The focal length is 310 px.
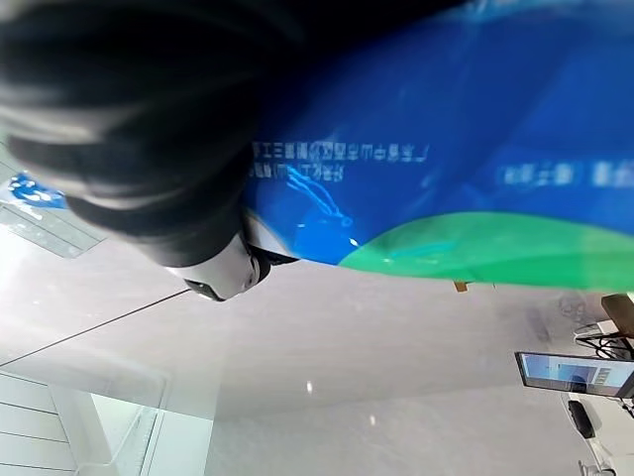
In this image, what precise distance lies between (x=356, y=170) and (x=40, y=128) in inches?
2.46

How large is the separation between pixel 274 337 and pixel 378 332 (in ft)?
0.845

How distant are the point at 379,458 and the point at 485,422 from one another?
404mm

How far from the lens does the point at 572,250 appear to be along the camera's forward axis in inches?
2.21

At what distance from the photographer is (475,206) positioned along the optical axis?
0.060 metres

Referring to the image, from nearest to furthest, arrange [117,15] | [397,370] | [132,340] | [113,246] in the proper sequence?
[117,15] < [113,246] < [132,340] < [397,370]

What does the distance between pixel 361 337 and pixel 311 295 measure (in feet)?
0.830

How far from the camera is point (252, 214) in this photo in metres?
0.086

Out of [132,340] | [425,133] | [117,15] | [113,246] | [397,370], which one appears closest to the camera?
[117,15]

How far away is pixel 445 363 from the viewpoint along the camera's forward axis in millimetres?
946

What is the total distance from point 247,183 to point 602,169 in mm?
70

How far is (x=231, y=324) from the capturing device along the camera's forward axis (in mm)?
713

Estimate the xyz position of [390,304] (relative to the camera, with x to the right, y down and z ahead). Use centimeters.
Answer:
(19.3, 10.8, 66.1)

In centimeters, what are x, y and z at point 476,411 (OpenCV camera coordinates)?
(63.6, 56.4, 112.2)

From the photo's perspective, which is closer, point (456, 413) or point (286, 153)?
point (286, 153)

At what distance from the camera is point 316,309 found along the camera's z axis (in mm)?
669

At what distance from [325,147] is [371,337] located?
77.2cm

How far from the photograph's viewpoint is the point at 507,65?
0.050m

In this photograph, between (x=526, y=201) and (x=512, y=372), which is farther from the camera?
(x=512, y=372)

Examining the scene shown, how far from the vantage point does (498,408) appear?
3.603 ft

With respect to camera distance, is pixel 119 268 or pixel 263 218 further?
pixel 119 268

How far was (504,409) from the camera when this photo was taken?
1089 millimetres

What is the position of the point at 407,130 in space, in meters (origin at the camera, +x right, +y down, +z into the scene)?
(0.024, -0.027, 0.069)
